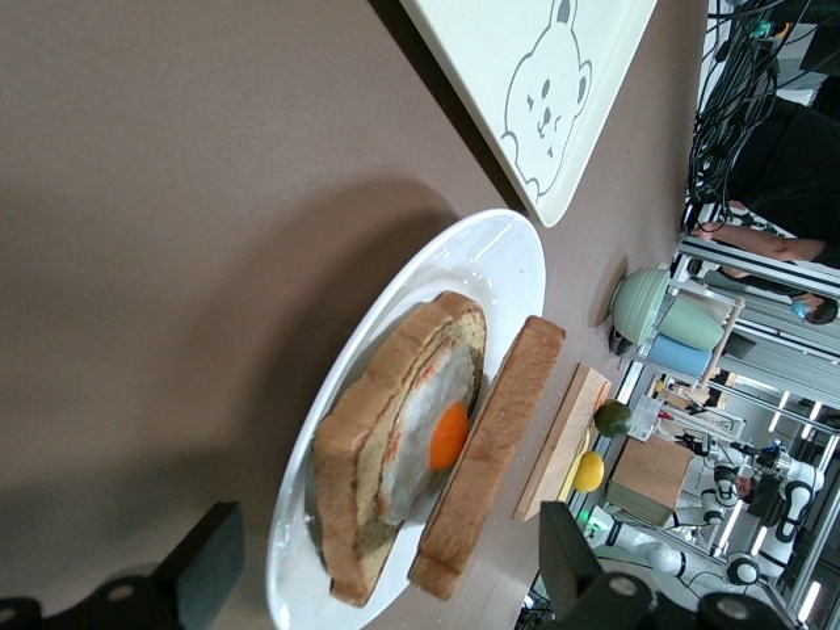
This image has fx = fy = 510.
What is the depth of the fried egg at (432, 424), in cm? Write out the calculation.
True size ≈ 8.8 cm
Edges: (385, 519), (469, 352)
Apparent size = √((469 − 385)² + (519 − 352)²) = 187 px
Depth = focal length × true size / apparent size = 510 × 8.8 / 187 = 24.0 cm
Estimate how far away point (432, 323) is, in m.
0.223
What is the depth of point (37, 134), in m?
0.101
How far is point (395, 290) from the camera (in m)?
0.166
